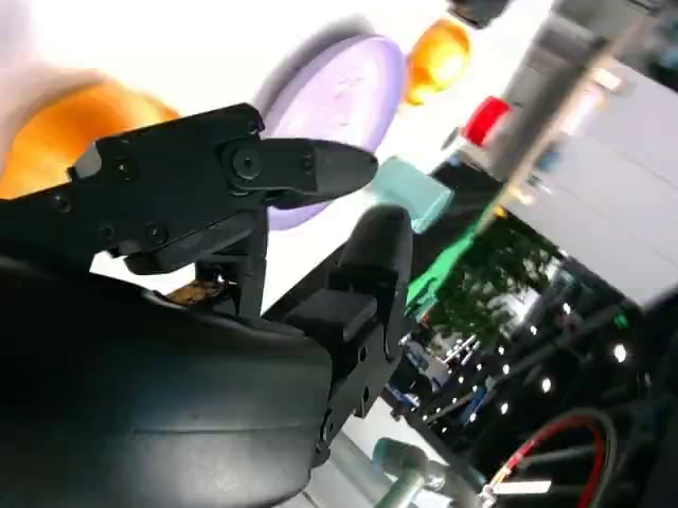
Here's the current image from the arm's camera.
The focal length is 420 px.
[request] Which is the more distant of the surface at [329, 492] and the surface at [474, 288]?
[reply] The surface at [474, 288]
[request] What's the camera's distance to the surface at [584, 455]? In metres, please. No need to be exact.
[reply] ~3.9 m
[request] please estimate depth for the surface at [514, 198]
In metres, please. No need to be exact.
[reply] ~2.5 m
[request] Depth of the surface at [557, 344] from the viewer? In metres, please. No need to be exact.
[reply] ~4.4 m
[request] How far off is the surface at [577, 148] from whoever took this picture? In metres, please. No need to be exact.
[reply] ~2.1 m
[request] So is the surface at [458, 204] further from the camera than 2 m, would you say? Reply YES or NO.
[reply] NO
